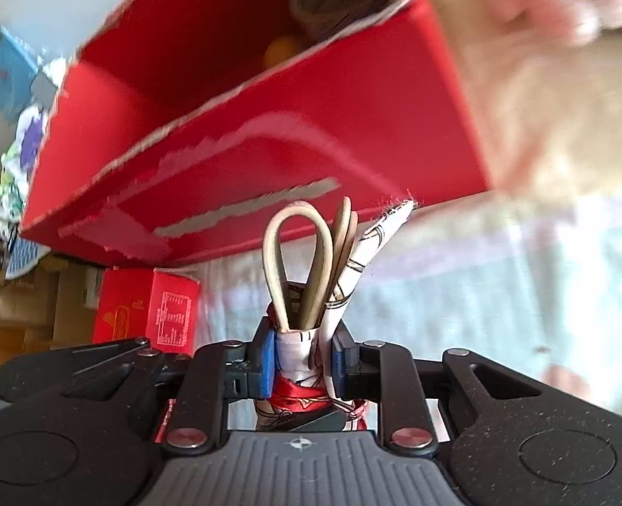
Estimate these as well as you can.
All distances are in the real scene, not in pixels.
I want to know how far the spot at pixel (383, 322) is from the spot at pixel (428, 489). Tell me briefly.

Looks like 16.1cm.

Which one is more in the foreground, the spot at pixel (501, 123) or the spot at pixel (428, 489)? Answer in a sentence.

I'd say the spot at pixel (428, 489).

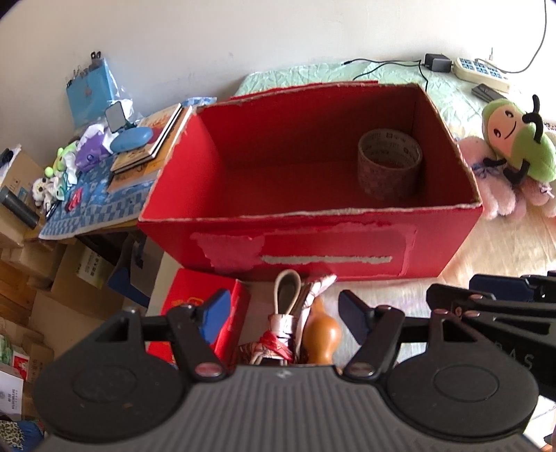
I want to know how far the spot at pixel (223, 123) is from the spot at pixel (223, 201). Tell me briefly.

Looks like 11.6cm.

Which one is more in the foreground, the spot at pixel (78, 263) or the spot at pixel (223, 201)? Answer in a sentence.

I'd say the spot at pixel (223, 201).

